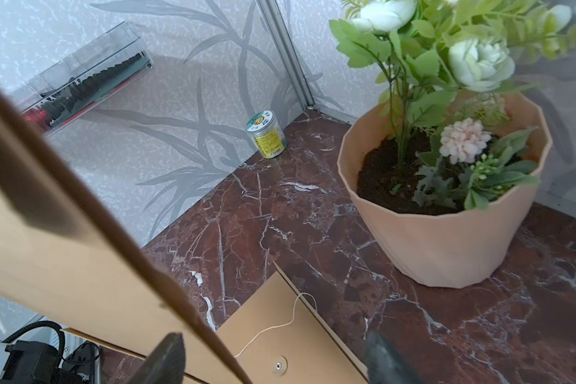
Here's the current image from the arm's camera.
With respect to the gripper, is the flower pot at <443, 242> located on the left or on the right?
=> Right, I think.
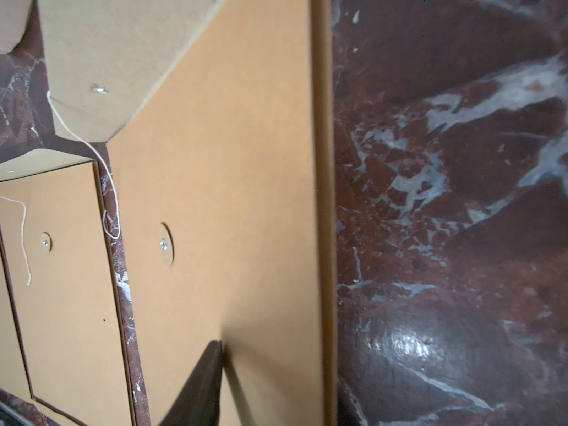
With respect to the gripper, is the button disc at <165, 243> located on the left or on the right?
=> Left, I think.
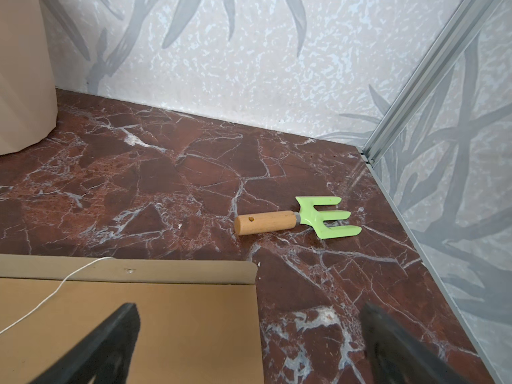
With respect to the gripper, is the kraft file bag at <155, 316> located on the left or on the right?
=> Left, I think.
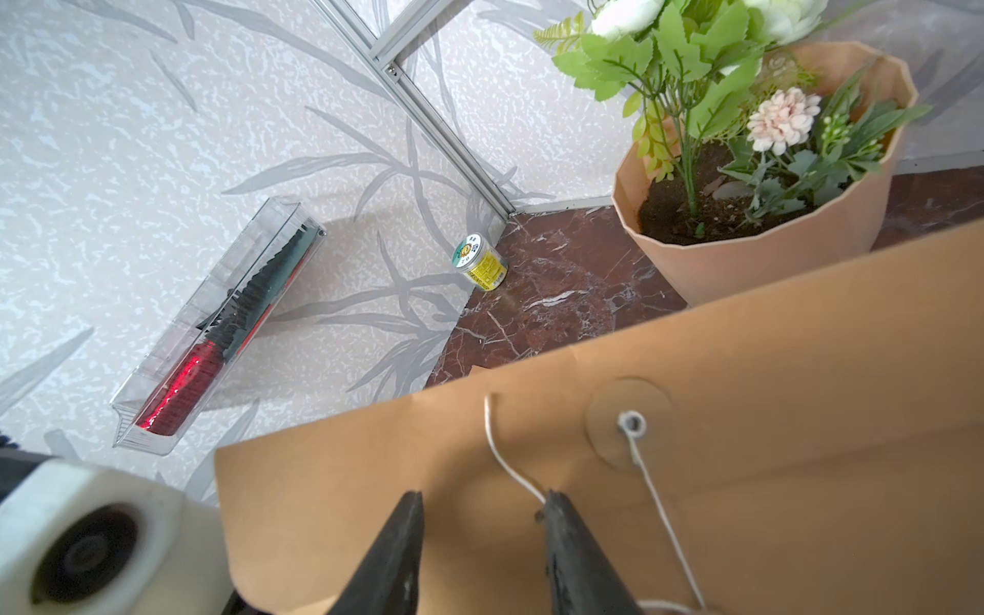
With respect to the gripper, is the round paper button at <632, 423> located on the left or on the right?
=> Right, I think.
